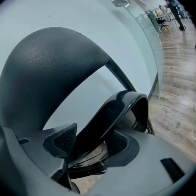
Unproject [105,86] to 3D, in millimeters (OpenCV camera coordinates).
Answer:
(37, -59, 299)

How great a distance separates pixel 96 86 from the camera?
10.98 inches

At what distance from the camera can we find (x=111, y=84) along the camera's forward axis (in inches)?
12.30

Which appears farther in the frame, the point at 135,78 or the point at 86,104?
the point at 135,78

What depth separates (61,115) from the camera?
0.243 meters

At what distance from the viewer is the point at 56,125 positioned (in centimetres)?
24.4

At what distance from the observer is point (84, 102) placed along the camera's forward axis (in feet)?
0.909

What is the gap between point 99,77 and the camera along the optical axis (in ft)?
0.897

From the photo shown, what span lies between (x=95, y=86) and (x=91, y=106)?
104mm

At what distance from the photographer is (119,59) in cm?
29.4

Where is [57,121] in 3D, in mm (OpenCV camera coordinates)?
(-205, 122, 241)

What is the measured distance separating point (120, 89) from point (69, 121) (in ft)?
1.132

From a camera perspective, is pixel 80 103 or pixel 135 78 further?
pixel 135 78

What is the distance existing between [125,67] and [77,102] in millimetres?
352

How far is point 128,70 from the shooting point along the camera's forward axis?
346 mm

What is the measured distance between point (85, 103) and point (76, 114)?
0.072 m
